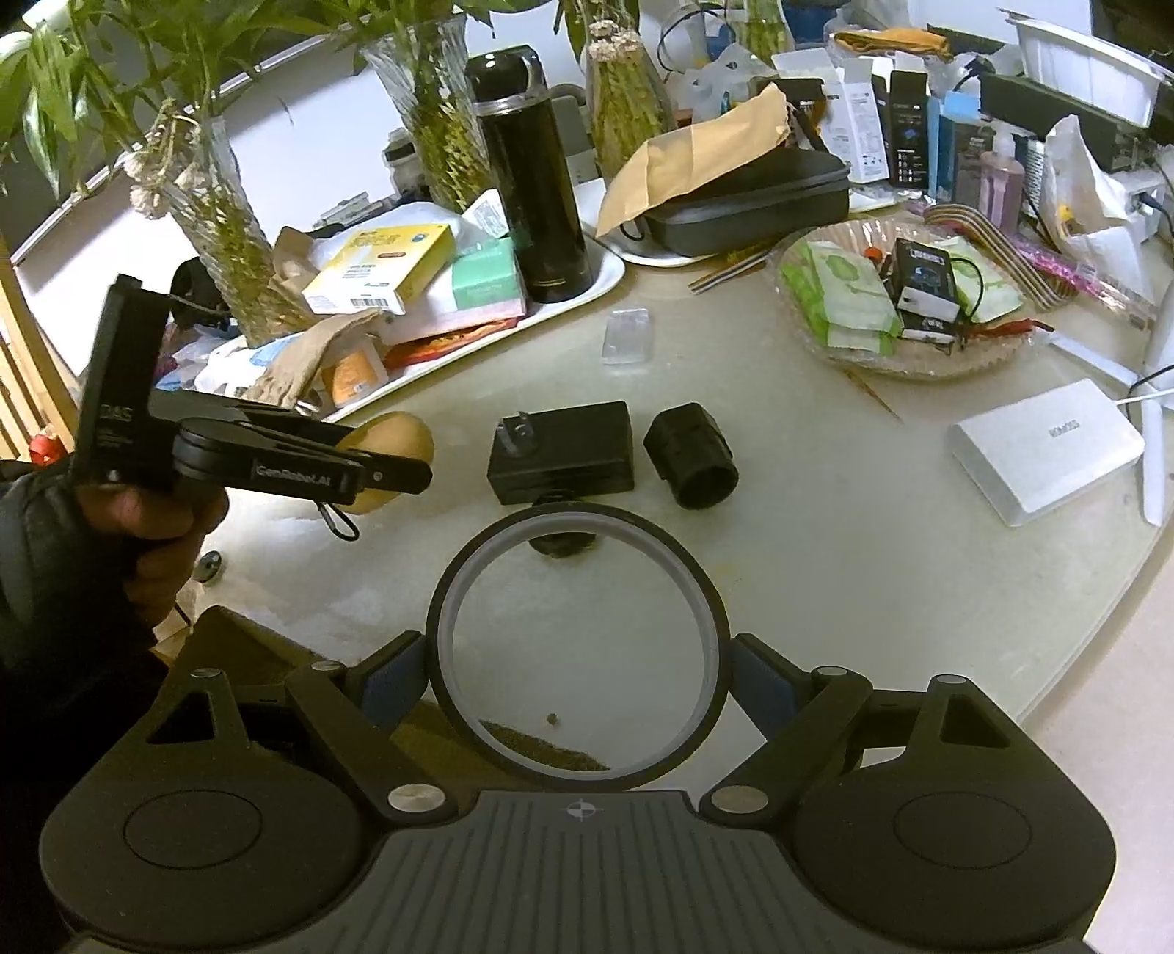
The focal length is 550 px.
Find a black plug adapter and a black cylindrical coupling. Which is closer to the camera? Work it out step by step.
Black plug adapter: at (562, 452), depth ≈ 32.1 cm
Black cylindrical coupling: at (694, 456), depth ≈ 28.7 cm
Depths: 28.7 < 32.1
Closer: black cylindrical coupling
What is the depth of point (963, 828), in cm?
4.3
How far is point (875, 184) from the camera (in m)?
0.520
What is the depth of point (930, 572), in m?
0.252
